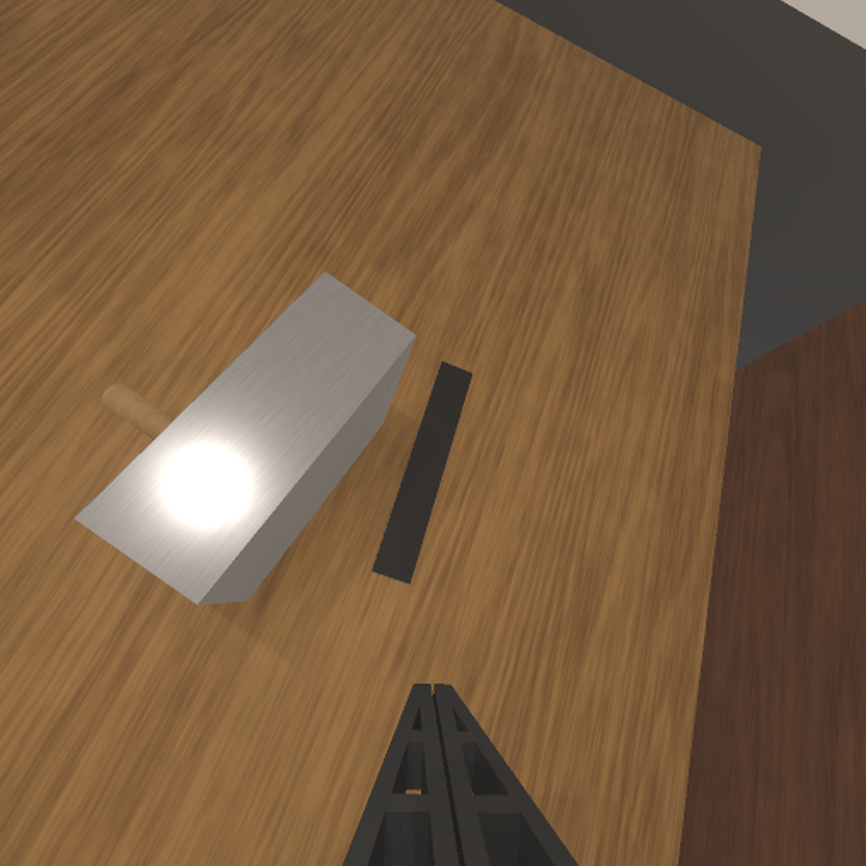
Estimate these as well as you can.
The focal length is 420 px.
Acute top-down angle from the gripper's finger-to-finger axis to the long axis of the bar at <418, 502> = 74 degrees
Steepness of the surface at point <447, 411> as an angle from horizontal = 0 degrees
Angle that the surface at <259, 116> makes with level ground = 0 degrees
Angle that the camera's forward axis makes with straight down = 26 degrees
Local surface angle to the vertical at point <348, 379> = 90 degrees
